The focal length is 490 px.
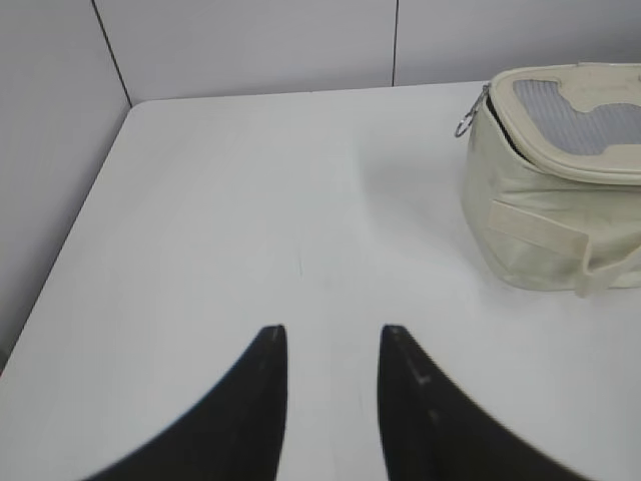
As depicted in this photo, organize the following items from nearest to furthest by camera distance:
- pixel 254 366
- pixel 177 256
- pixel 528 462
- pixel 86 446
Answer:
pixel 528 462, pixel 254 366, pixel 86 446, pixel 177 256

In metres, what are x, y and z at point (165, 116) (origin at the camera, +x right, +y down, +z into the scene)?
(-0.216, -0.150, 0.675)

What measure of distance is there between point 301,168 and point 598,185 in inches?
12.70

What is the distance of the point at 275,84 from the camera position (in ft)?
2.31

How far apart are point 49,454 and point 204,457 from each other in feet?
1.22

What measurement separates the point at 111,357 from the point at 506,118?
0.37 metres

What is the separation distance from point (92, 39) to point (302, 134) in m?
0.28

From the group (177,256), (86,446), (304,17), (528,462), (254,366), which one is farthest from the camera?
(304,17)

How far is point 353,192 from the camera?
549mm

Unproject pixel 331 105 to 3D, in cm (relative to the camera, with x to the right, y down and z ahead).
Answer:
(1.0, -16.6, 67.8)

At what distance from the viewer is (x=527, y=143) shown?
0.35 m

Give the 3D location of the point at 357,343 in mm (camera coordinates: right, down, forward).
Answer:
(28, 98, 413)

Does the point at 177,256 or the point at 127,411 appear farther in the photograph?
the point at 177,256

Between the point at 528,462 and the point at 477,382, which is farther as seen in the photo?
the point at 477,382

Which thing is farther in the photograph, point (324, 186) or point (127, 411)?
point (324, 186)

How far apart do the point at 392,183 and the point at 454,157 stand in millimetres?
89

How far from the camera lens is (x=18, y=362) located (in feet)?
1.36

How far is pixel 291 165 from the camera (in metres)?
0.59

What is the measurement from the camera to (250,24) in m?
0.65

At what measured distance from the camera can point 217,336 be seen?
0.42 m

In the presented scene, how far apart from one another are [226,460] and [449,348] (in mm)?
367

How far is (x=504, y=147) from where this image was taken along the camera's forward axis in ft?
1.23

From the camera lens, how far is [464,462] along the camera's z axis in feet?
0.22
